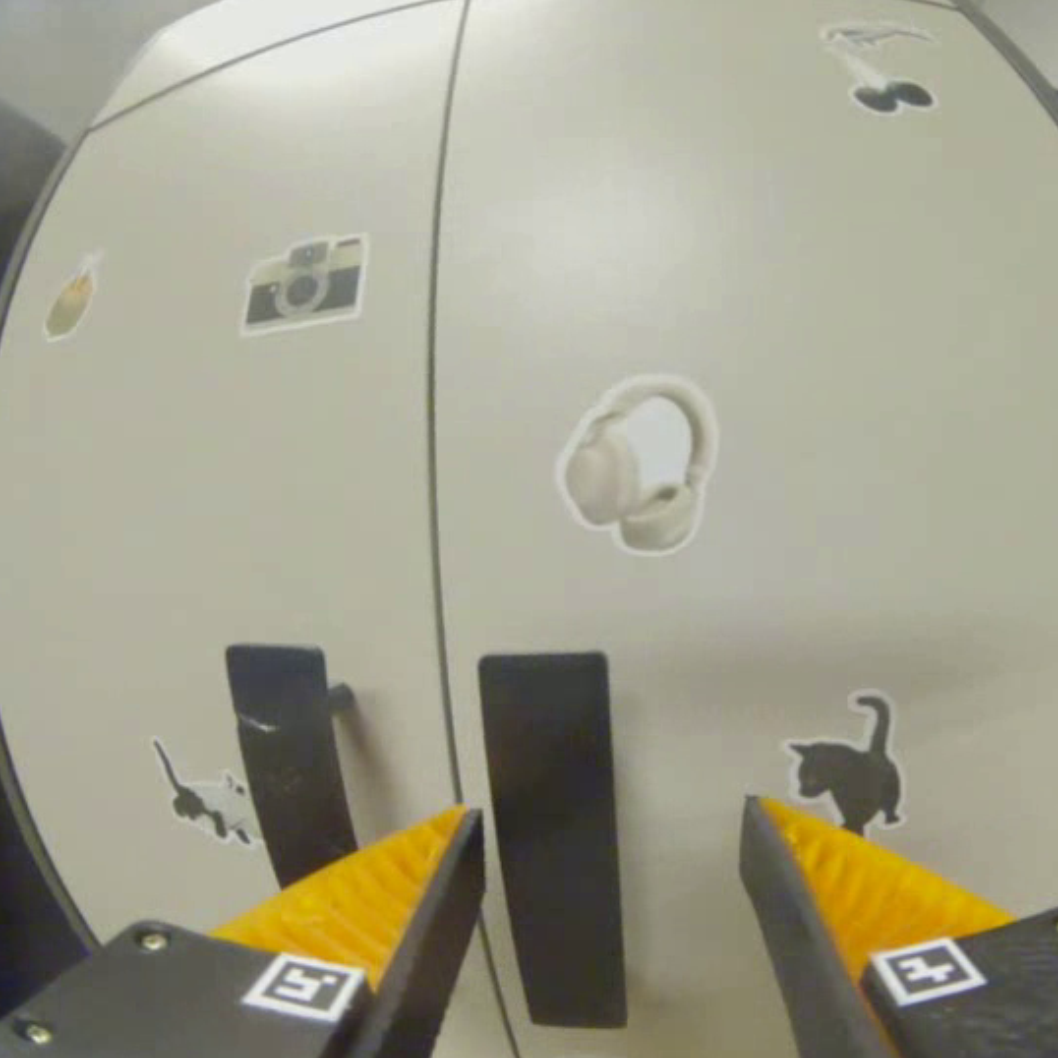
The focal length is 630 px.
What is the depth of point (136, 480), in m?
0.193
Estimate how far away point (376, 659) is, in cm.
18.3
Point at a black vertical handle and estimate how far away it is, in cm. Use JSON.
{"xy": [547, 695], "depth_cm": 14.1}
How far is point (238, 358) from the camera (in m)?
0.188
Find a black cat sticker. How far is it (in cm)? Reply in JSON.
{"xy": [844, 769], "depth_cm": 17.0}
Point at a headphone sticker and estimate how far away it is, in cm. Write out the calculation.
Location: (626, 498)
Edge pixels: (564, 443), (706, 477)
Size in pixels = √((706 − 564)² + (477 − 443)²) = 146 px
Physical size ≈ 4.1 cm
Depth = focal length × physical size ÷ size in pixels = 630 × 4.1 ÷ 146 = 17.7 cm
